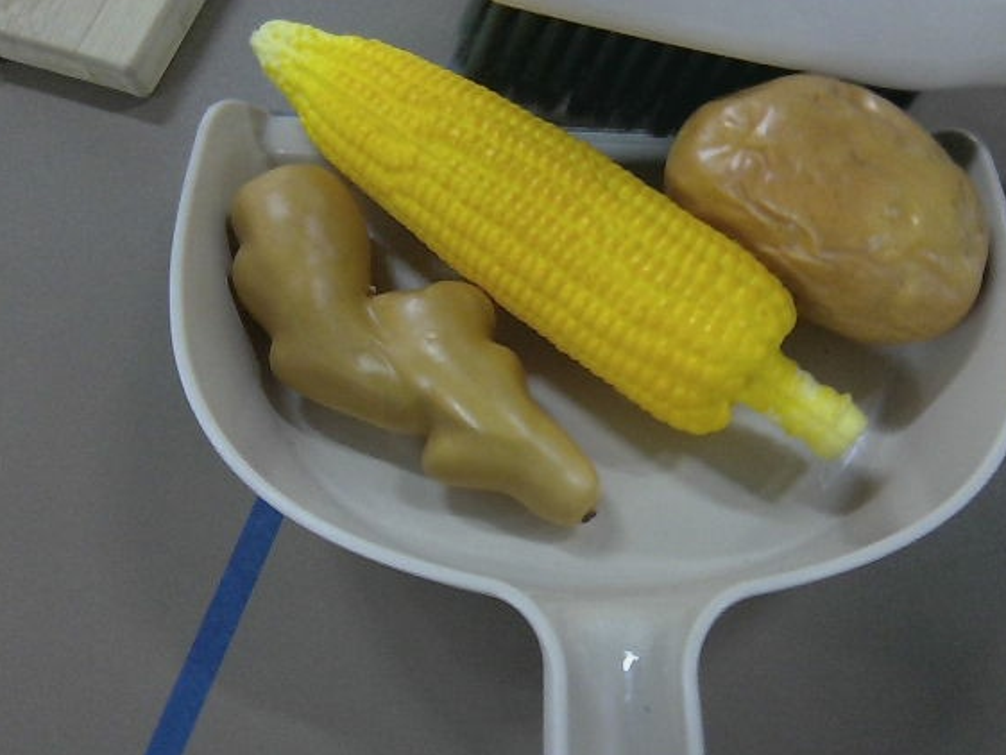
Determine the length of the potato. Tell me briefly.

I make the potato about 3.1 in.

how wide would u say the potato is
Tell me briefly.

Somewhere near 1.9 in.

